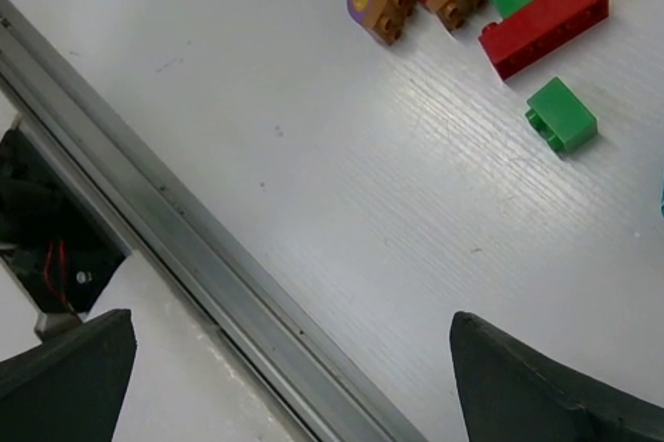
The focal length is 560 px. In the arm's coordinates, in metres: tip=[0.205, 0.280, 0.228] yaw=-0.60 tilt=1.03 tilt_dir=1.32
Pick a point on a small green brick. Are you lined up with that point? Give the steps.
Small green brick: pixel (558, 116)
Where the gripper would land if lowered straight down: (475, 305)
Offset right in the picture ≈ 0.052 m
Offset up in the picture ≈ 0.098 m
Picture right, in the arm's axes = (cos(yaw), sin(yaw)) = (cos(-0.60), sin(-0.60)) = (0.825, -0.565)
Picture up, in the arm's axes = (-sin(yaw), cos(yaw)) = (0.565, 0.825)
Move = offset right × picture right + offset up × picture up = 0.052 × (0.825, -0.565) + 0.098 × (0.565, 0.825) = (0.098, 0.051) m
Goal = tip + move = (0.205, 0.280) + (0.098, 0.051) = (0.303, 0.331) m
Length of the move = √(0.098² + 0.051²) = 0.110 m
Lined up (within 0.02 m)? 0.110 ≥ 0.02, so no
